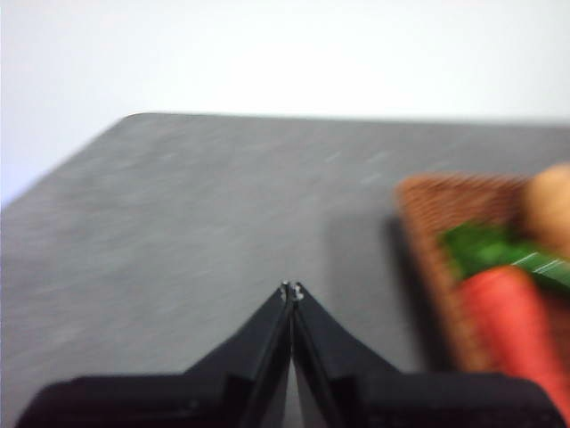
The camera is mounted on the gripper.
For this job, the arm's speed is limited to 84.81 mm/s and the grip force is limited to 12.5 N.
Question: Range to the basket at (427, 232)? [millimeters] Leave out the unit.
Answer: 299

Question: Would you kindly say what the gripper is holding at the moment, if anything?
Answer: The gripper doesn't appear to be holding anything.

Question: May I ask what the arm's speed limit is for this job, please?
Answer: The arm's speed limit is 84.81 mm/s.

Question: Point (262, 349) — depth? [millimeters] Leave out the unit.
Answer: 88

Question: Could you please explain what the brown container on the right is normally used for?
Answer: It is normally used for holding or carrying items.

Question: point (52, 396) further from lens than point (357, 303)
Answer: No.

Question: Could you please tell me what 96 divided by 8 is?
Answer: It is 12.

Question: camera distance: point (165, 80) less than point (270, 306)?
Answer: No.

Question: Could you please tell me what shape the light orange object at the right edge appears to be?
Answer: It appears to be rounded, though part of it is cut off by the edge of the photo.

